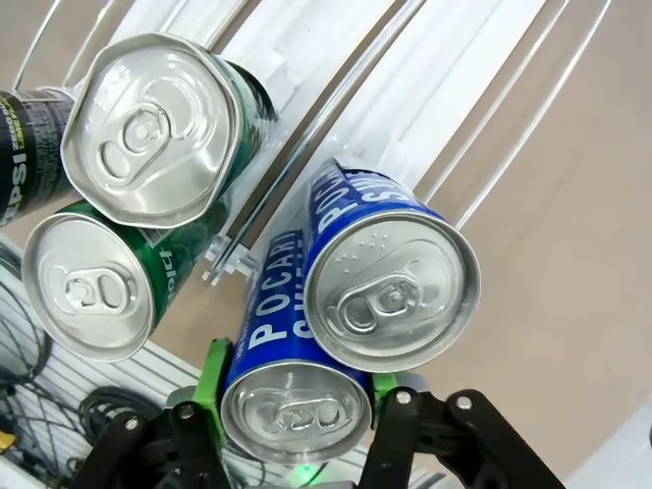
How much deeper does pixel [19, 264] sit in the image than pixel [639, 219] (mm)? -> 117 mm
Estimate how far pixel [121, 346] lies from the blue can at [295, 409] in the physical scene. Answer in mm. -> 59 mm
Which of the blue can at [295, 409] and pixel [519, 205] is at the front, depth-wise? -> the blue can at [295, 409]
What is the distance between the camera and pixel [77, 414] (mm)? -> 444 mm
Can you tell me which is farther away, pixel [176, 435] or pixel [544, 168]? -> pixel [544, 168]
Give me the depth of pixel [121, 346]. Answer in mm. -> 103 mm
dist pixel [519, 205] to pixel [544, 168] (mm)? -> 35 mm
